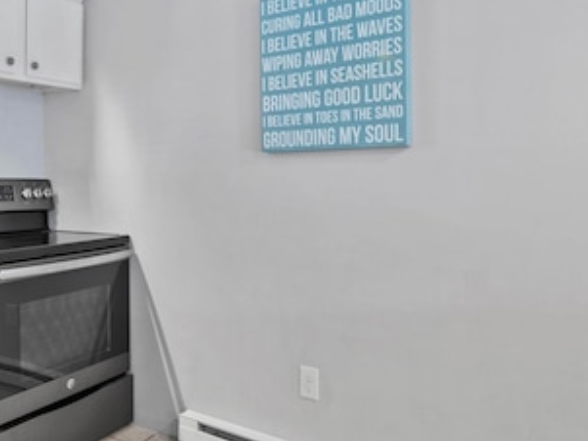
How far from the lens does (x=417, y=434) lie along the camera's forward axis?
2.18 meters

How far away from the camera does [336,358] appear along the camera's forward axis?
90.7 inches

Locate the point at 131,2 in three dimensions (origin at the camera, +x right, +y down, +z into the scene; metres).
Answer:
(-0.78, -1.05, 2.67)

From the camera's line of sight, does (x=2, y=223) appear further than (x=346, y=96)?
Yes

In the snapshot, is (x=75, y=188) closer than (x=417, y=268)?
No

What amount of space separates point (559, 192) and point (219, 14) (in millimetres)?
1454

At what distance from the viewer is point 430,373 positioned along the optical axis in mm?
2146

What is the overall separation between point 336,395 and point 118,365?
1060 millimetres

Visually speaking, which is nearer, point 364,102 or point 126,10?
point 364,102

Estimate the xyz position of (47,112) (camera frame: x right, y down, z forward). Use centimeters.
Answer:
(-133, -59, 296)

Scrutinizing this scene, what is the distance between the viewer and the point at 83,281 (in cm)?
246

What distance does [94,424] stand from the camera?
8.36ft

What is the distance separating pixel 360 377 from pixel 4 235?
1.80 metres

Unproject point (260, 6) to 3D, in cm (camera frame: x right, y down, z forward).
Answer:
(-14, -86, 232)

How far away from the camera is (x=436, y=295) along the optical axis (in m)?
2.11

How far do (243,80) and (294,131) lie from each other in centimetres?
34

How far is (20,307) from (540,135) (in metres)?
1.93

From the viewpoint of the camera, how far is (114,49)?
2740mm

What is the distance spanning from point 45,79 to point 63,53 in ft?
0.57

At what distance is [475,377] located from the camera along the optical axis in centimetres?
208

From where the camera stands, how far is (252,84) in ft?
7.84
